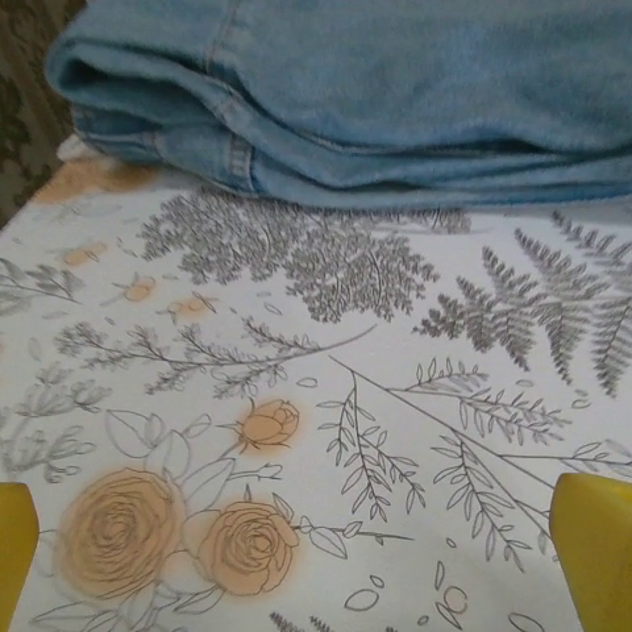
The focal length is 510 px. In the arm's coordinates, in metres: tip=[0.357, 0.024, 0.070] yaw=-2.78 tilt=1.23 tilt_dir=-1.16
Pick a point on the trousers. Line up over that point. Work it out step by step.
Trousers: pixel (381, 92)
Where the gripper would land: (318, 598)
Offset right in the picture ≈ 0.045 m
Offset up in the picture ≈ 0.197 m
Picture right, in the arm's axes = (cos(yaw), sin(yaw)) = (cos(-2.78), sin(-2.78)) = (-0.935, -0.354)
Picture up, in the arm's axes = (-sin(yaw), cos(yaw)) = (0.354, -0.935)
Move = offset right * picture right + offset up * picture up = 0.045 * (-0.935, -0.354) + 0.197 * (0.354, -0.935) = (0.028, -0.200) m
New position = tip + move = (0.357, 0.024) + (0.028, -0.200) = (0.385, -0.176) m
Distance to move = sqrt(0.028^2 + (-0.200)^2) = 0.202 m
Lined up already (within 0.02 m)? 0.202 >= 0.02, so no
